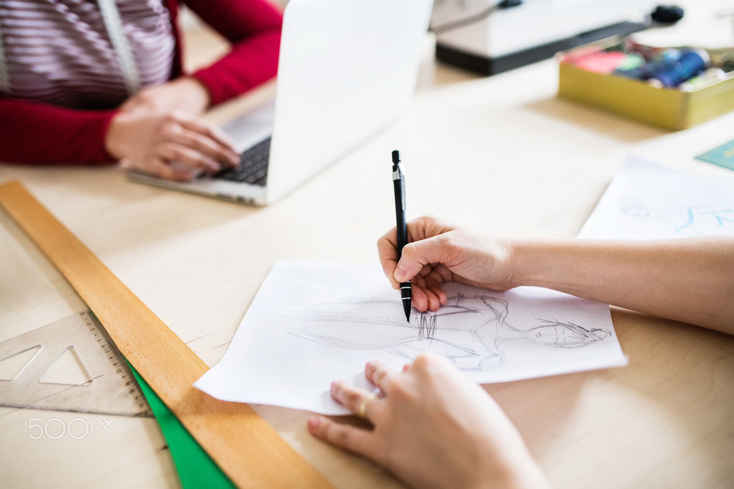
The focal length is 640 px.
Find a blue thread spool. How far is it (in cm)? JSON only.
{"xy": [652, 65], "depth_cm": 70.4}
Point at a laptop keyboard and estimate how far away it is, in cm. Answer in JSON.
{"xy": [250, 166], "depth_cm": 66.1}
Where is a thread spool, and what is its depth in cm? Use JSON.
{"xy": [682, 69], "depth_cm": 68.9}
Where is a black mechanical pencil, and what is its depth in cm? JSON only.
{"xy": [401, 224], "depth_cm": 48.1}
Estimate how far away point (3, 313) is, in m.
0.502
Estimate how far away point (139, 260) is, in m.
0.550
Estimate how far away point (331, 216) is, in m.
0.586
